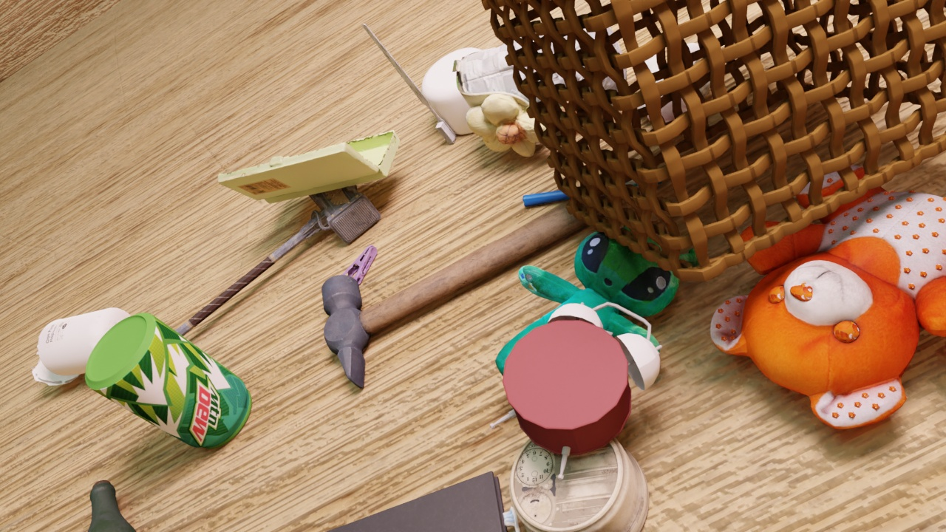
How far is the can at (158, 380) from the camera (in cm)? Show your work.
Opposite edges: (100, 338), (245, 423)
True size ≈ 16.6 cm
Size in the image = sqrt((245 - 100)^2 + (423 - 338)^2) = 168 px
Focal length ≈ 680 px
Distance from the camera = focal length * true size / size in the image = 680 * 16.6 / 168 = 67.2 cm
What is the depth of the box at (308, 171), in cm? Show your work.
Opposite edges: (220, 184), (398, 142)
True size ≈ 21.6 cm
Size in the image = sqrt((398 - 220)^2 + (184 - 142)^2) = 183 px
Distance from the camera = focal length * true size / size in the image = 680 * 21.6 / 183 = 80.3 cm
